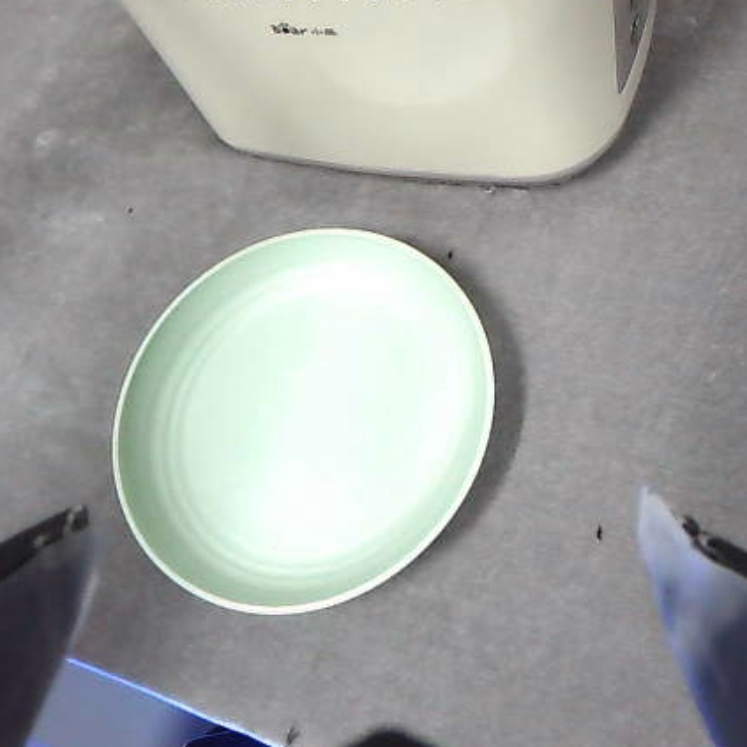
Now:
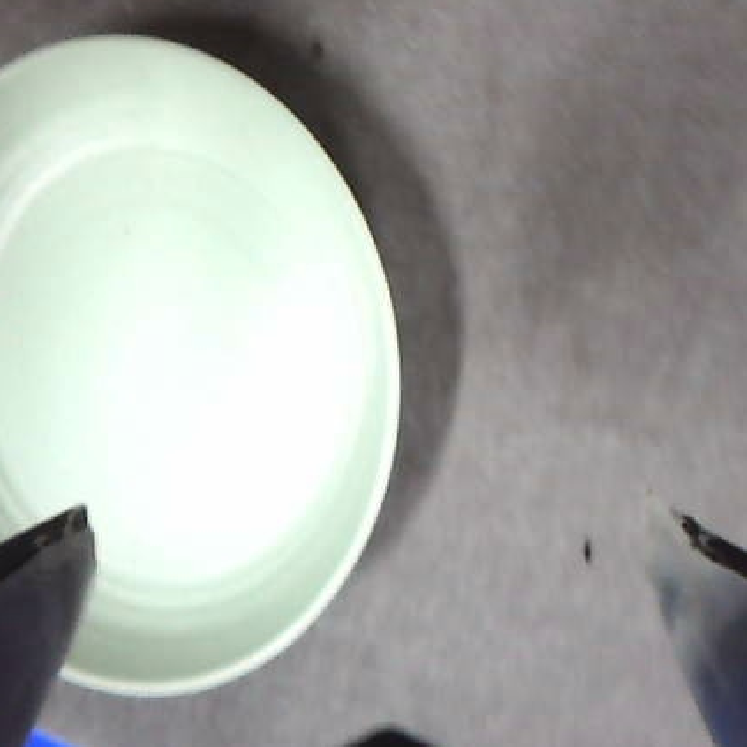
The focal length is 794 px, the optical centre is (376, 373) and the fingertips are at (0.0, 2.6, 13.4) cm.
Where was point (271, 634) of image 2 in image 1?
[363, 582]
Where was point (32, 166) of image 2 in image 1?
[262, 298]
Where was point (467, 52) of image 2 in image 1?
[537, 262]
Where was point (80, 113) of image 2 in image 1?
[300, 271]
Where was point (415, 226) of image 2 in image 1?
[500, 343]
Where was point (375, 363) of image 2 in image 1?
[472, 410]
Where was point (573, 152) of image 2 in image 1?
[594, 312]
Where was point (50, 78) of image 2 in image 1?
[288, 249]
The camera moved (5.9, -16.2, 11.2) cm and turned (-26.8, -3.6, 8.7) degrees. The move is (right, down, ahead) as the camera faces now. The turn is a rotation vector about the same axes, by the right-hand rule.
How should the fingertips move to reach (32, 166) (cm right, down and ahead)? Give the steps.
In image 1: (262, 298)
Lens distortion: small
Without the rotation = (262, 298) rotated by (26.8, 3.6, -8.7) degrees = (255, -104)
Shift in y = -104 - 166 = -270 px
Pixels from centre = -104 - 373 = -477 px
Depth = (focal length · move down - pixels from centre · move ahead) / shift = (794 · (-16.2) - (-477) · 11.2) / (-270) = (-12862.8 - (-5342.4)) / (-270) = -7520.4 / (-270) = 27.9 cm
Right of the camera ≈ -12.0 cm
Down from the camera ≈ -7.2 cm
From the fingertips = (right, down, depth) - fingertips = (-12.0, -7.2, 27.9) - (0.0, 2.6, 13.4) = (-12.0, -9.8, 14.5) cm
Between the fingers? no
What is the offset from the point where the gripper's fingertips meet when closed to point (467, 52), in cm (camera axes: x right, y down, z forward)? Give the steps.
In image 1: (537, 262)
Lens distortion: small
Without the rotation = (537, 262) rotated by (26.8, 3.6, -8.7) degrees = (575, -219)
Shift in y = -219 - 52 = -271 px
Pixels from centre = -219 - 373 = -592 px
Depth = (focal length · move down - pixels from centre · move ahead) / shift = (794 · (-16.2) - (-592) · 11.2) / (-271) = (-12862.8 - (-6630.4)) / (-271) = -6232.4 / (-271) = 23.0 cm
Right of the camera = (x - centre x) · depth / focal length = (467 - 376) · 23.0 / 794 = 2.6 cm
Down from the camera = (y - centre y) · depth / focal length = (52 - 373) · 23.0 / 794 = -9.3 cm
From the fingertips = (right, down, depth) - fingertips = (2.6, -9.3, 23.0) - (0.0, 2.6, 13.4) = (2.6, -11.9, 9.6) cm
Between the fingers? no
